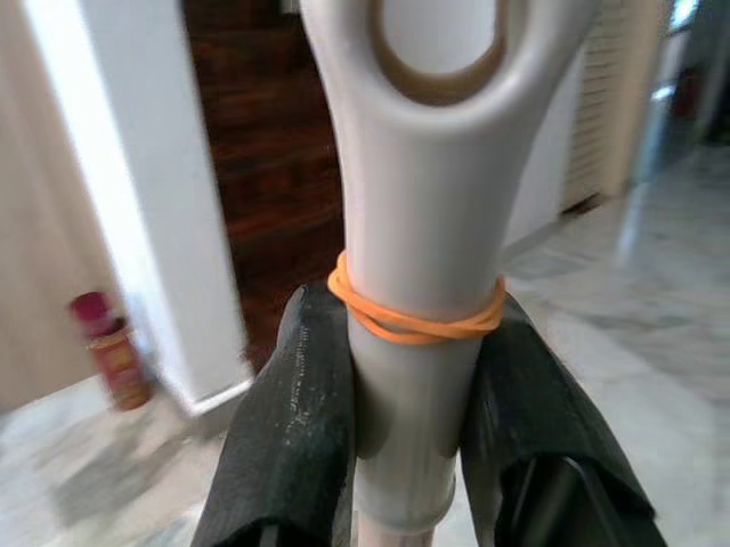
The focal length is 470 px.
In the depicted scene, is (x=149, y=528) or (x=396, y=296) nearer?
(x=396, y=296)

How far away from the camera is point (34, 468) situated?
1.04 metres

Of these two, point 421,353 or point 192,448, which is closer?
point 421,353

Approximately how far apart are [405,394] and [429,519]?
1.84 inches

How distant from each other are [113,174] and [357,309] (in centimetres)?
94.5

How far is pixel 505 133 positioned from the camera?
6.9 cm

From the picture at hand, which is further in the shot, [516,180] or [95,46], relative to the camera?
[95,46]

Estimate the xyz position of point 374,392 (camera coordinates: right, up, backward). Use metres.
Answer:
(0.001, -0.018, -0.070)

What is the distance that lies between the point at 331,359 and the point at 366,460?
2.9 centimetres

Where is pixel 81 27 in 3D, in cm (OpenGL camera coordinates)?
(-44.4, 37.5, -71.7)

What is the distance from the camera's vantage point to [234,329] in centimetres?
104.4

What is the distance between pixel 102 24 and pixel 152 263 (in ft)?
1.33

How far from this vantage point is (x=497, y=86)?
0.07 m

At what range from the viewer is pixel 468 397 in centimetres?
7.5

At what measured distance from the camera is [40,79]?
1009 mm

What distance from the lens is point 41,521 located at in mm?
923

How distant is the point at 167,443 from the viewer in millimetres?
1085
